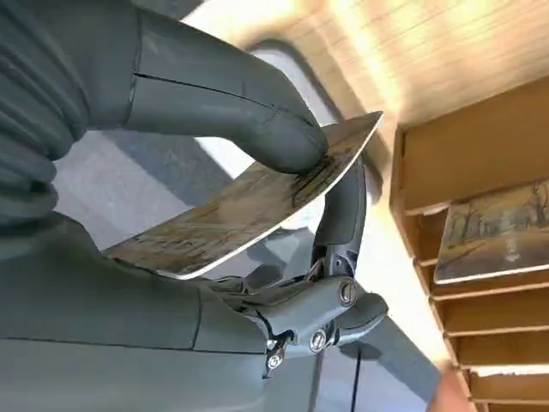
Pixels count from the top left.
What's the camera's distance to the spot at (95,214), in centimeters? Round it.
179
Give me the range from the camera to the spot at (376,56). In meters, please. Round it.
0.20
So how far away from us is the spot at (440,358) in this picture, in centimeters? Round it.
48
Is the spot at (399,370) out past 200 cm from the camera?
yep
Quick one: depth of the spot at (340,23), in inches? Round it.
8
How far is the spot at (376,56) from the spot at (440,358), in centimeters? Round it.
43
